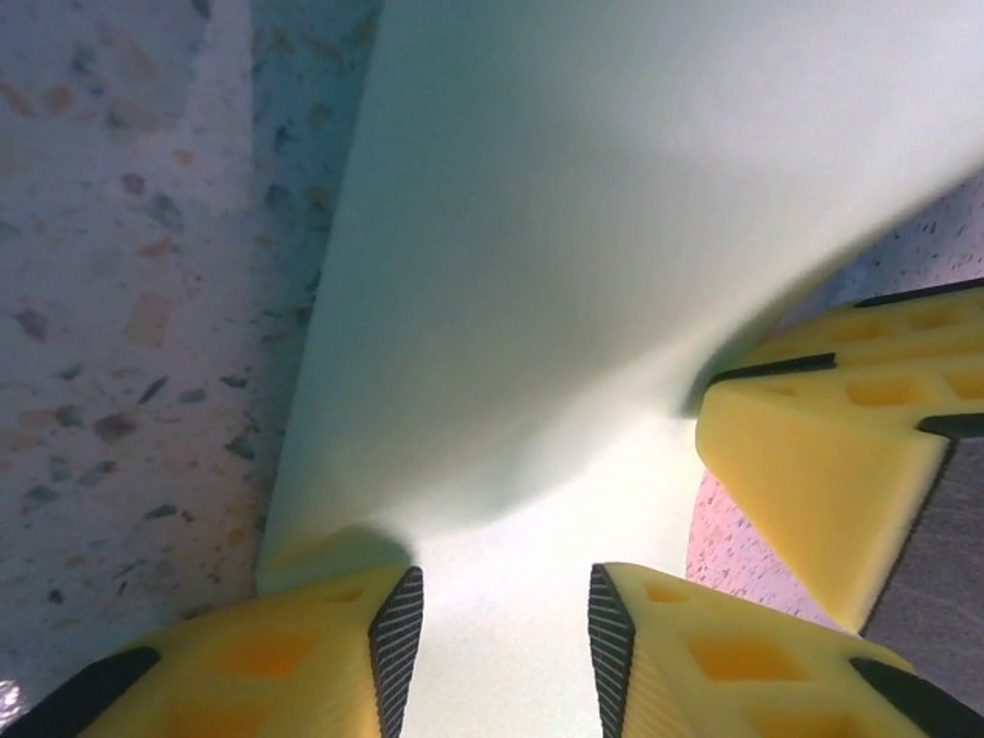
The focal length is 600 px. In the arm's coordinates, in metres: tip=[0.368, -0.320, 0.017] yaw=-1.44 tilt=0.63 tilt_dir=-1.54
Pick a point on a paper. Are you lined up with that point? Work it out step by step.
Paper: at (538, 231)
Spot straight below the gripper: (473, 557)
Error right in the picture: about 0.009 m
Error up in the picture: about 0.053 m
Picture right, in the arm's axes = (cos(yaw), sin(yaw)) = (cos(-1.44), sin(-1.44)) = (0.130, -0.991)
Picture up, in the arm's axes = (-sin(yaw), cos(yaw)) = (0.991, 0.130)
Move = error right * picture right + error up * picture up = 0.009 * (0.130, -0.991) + 0.053 * (0.991, 0.130) = (0.054, -0.002) m
New position = tip + move = (0.368, -0.320) + (0.054, -0.002) = (0.422, -0.322) m
Length of the move = sqrt(0.054^2 + (-0.002)^2) = 0.054 m
Lined up (within 0.02 m)? 0.054 >= 0.02, so no
